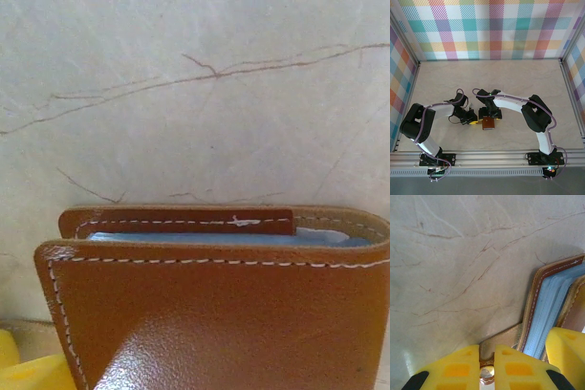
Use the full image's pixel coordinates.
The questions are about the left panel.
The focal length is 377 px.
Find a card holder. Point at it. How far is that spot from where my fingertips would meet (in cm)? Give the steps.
Where the fingertips would meet: pixel (252, 372), depth ≈ 9.3 cm
Card holder: pixel (230, 354), depth ≈ 8.1 cm
Ahead = object depth − fingertip depth = 8.1 − 9.3 = -1.2 cm
Right of the fingertips ≈ -0.5 cm
Down from the fingertips ≈ -0.8 cm
Distance = √(ahead² + right² + down²) = √((-1.2)² + (-0.5)² + (-0.8)²) = 1.5 cm
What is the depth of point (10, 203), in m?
0.097
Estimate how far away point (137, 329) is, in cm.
8.0
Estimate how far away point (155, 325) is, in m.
0.079
